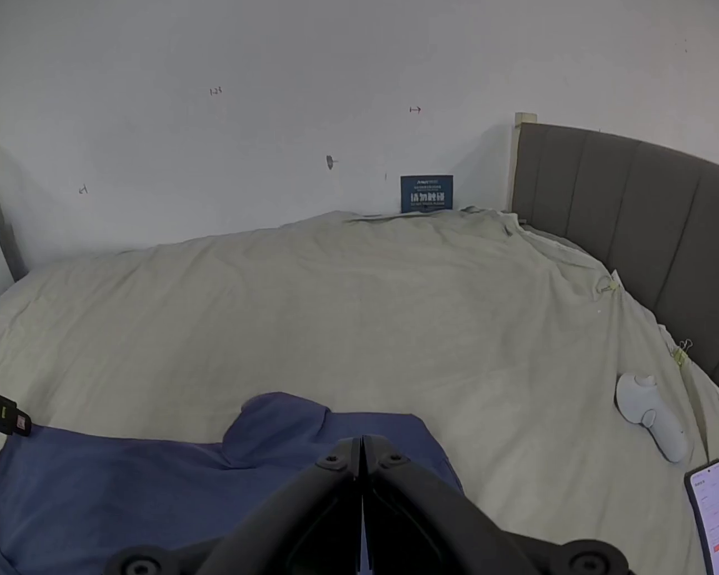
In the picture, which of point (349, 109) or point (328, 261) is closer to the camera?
point (328, 261)

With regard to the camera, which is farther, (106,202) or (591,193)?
(106,202)

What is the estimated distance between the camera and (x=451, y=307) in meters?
0.482

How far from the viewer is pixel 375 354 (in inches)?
16.03

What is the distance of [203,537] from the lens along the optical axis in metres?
0.207

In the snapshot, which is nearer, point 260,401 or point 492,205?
point 260,401

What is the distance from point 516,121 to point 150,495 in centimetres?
119.2

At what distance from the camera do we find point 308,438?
0.946ft

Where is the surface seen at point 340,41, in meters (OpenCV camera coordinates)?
(-0.061, -0.729, 0.756)

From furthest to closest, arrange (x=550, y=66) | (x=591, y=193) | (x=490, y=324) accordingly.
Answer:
(x=550, y=66), (x=591, y=193), (x=490, y=324)

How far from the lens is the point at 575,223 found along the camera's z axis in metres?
0.593

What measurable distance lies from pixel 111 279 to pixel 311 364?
0.718 m

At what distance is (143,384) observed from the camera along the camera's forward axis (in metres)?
0.374

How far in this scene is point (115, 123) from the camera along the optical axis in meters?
0.790

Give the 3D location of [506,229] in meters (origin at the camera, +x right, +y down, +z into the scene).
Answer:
(0.373, -0.152, 0.741)

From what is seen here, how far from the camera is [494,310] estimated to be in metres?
0.460

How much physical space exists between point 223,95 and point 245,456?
0.980 m

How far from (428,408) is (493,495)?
0.120 metres

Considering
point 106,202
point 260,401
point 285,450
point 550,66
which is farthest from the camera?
point 106,202

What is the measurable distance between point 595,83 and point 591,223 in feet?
2.515

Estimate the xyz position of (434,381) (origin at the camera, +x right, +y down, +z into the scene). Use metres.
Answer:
(0.089, 0.112, 0.357)

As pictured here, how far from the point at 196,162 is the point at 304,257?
0.569 meters

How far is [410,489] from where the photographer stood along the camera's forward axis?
0.067 metres
